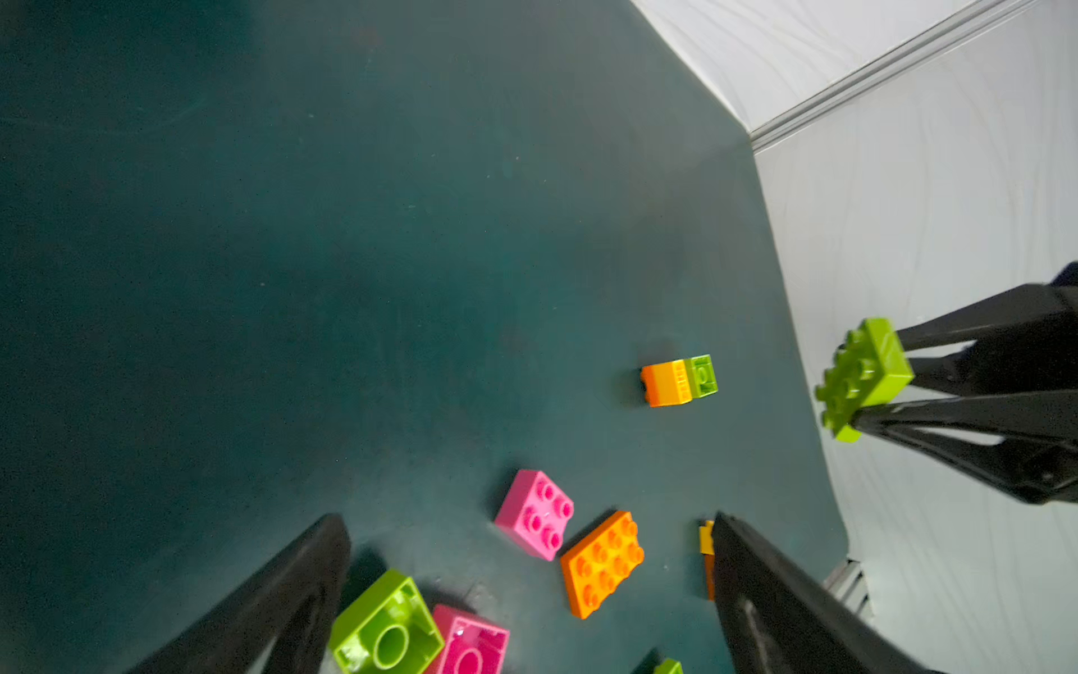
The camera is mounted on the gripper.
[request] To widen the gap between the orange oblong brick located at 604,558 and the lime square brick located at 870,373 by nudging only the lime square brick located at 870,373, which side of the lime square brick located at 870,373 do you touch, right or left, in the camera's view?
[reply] left
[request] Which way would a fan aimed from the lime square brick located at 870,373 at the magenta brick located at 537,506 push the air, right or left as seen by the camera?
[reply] left
